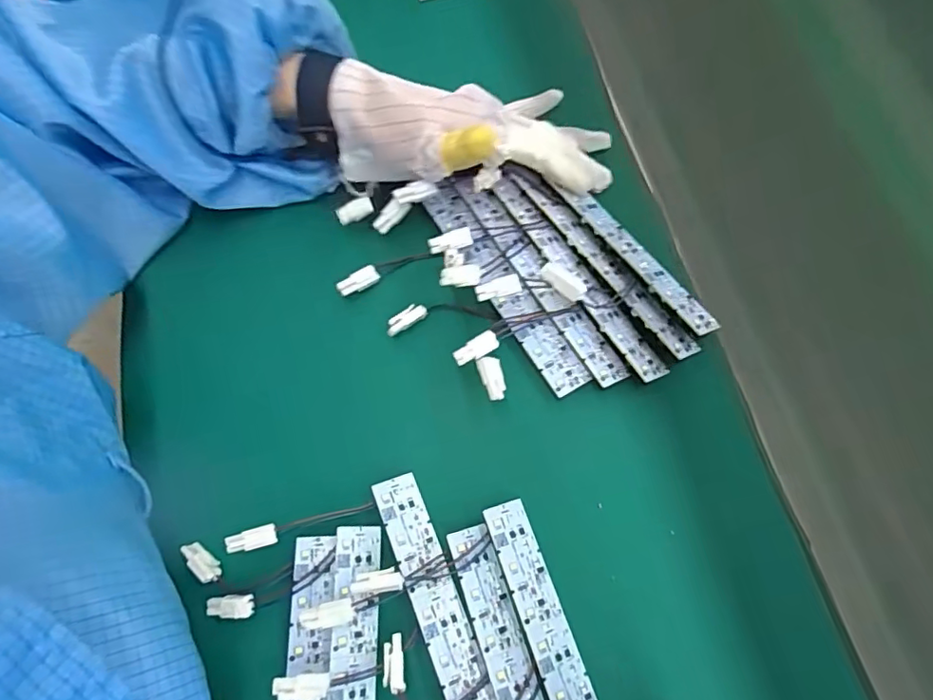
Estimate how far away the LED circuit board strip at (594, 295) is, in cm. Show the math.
Edge pixels: (499, 182), (659, 378)
Real size ≈ 15.6 cm
Size in the image = √((659 − 499)² + (378 − 182)²) = 253 px
Focal length ≈ 550 px
Distance = focal length × real size / size in the image = 550 × 15.6 / 253 = 33.9 cm
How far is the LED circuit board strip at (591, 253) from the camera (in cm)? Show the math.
Edge pixels: (511, 168), (691, 356)
Real size ≈ 16.2 cm
Size in the image = √((691 − 511)² + (356 − 168)²) = 260 px
Distance = focal length × real size / size in the image = 550 × 16.2 / 260 = 34.3 cm
